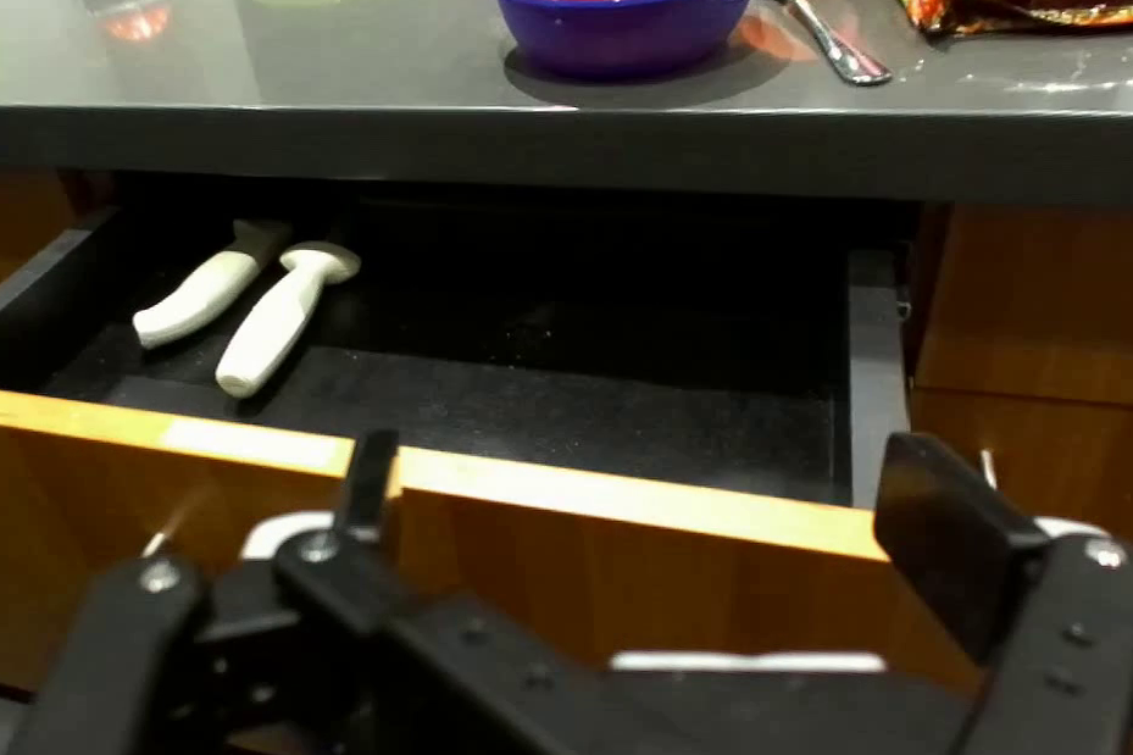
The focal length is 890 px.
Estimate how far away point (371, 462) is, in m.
0.14
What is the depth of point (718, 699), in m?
0.09
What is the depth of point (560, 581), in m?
0.30
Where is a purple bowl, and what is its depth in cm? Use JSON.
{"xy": [622, 40], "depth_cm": 41.2}
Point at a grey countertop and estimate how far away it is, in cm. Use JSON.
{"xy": [306, 66], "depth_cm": 50.8}
